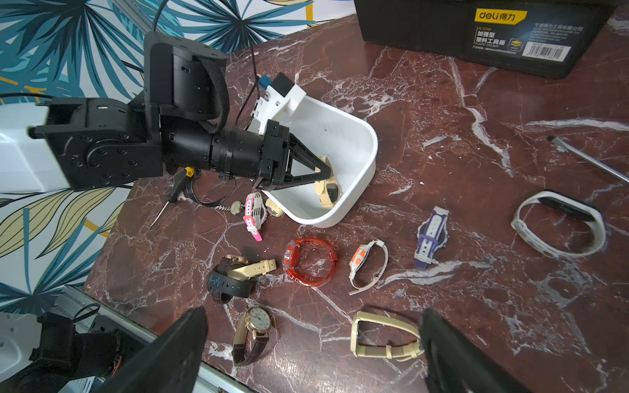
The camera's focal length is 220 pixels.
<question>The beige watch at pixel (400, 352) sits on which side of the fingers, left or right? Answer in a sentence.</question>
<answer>In the photo, the beige watch at pixel (400, 352) is found to the right of the gripper.</answer>
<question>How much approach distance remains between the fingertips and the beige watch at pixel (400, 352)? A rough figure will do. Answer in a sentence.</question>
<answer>The approach depth from the fingertips to the beige watch at pixel (400, 352) is about 0.09 m.</answer>
